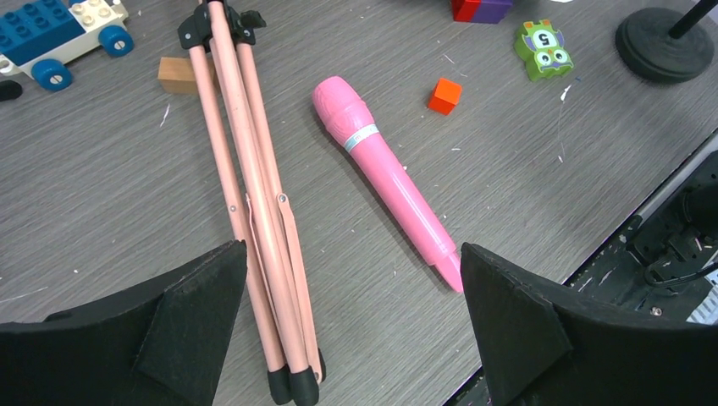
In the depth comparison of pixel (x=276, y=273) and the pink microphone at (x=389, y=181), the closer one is pixel (x=276, y=273).
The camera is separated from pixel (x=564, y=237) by 38 centimetres.
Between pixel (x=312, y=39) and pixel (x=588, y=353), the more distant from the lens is pixel (x=312, y=39).
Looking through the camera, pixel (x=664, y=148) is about 44 centimetres away.
